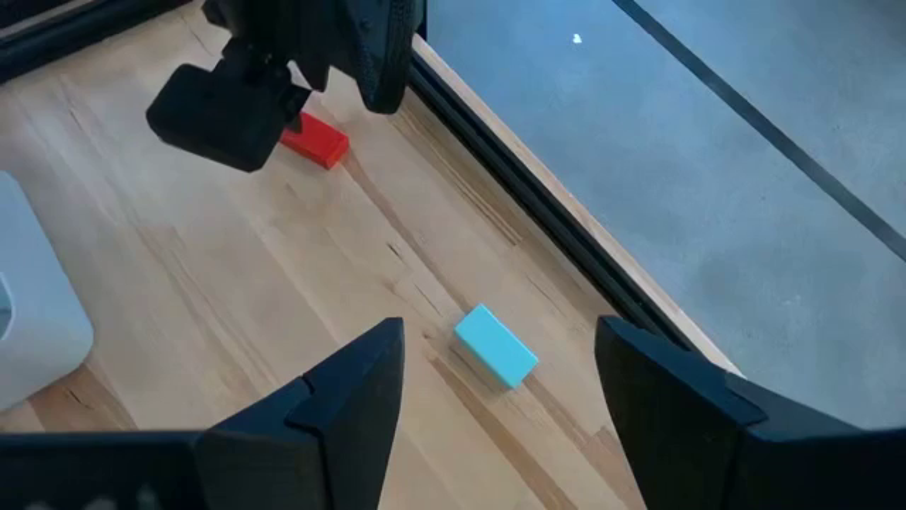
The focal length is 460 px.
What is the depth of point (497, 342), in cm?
33.6
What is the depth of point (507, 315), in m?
0.36
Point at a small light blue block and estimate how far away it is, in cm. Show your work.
Position in the image: (496, 346)
Edges: (466, 316), (524, 374)
Span in the image = √((524 − 466)² + (374 − 316)²) = 82 px
True span ≈ 5.9 cm
Distance from the camera = focal length × true span ÷ span in the image = 460 × 5.9 ÷ 82 = 33.1 cm
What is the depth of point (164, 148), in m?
0.38
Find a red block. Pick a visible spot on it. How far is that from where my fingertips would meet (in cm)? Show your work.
Where the fingertips would meet: at (506, 333), depth ≈ 10.9 cm
Red block: at (322, 143), depth ≈ 37.8 cm
Forward = object depth − fingertip depth = 37.8 − 10.9 = 26.9 cm
Right of the fingertips ≈ -12.6 cm
Down from the fingertips ≈ -11.0 cm
Distance = √(forward² + right² + down²) = √(26.9² + (-12.6)² + (-11.0)²) = 31.7 cm
